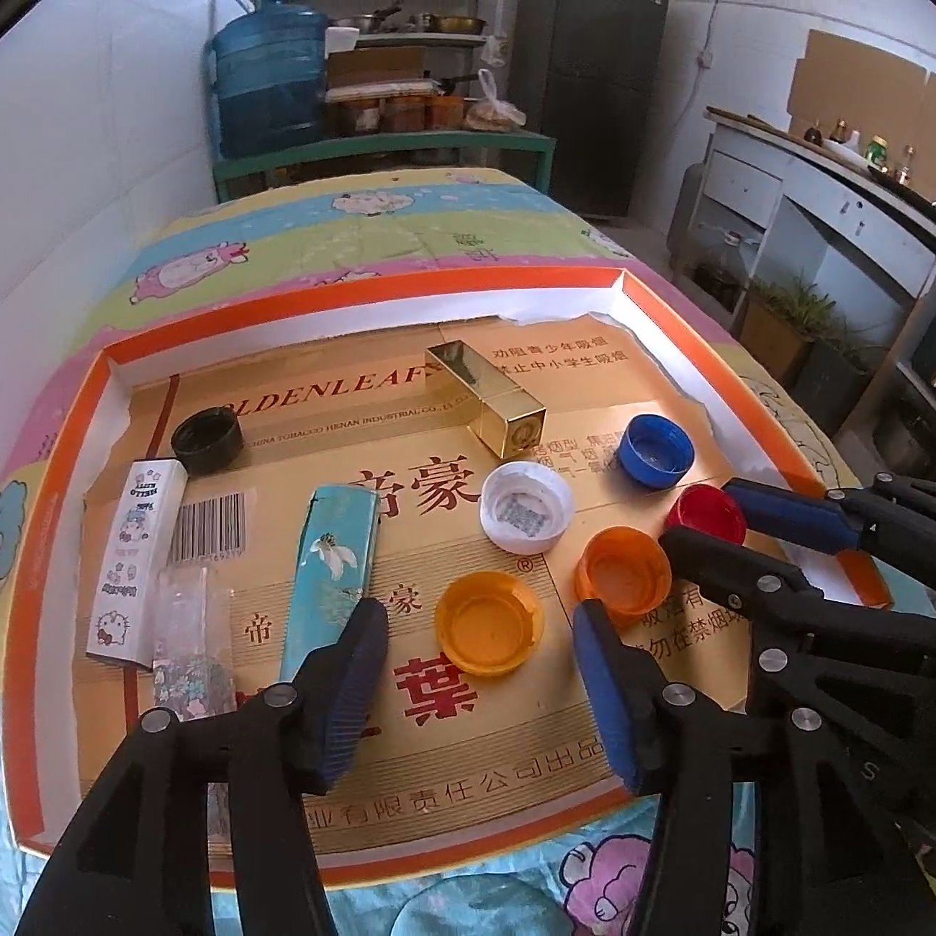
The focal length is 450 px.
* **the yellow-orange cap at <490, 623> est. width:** 31 millimeters
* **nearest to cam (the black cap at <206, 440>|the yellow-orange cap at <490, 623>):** The yellow-orange cap
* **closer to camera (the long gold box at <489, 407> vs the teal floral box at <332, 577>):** The teal floral box
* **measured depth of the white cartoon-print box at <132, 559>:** 114 millimeters
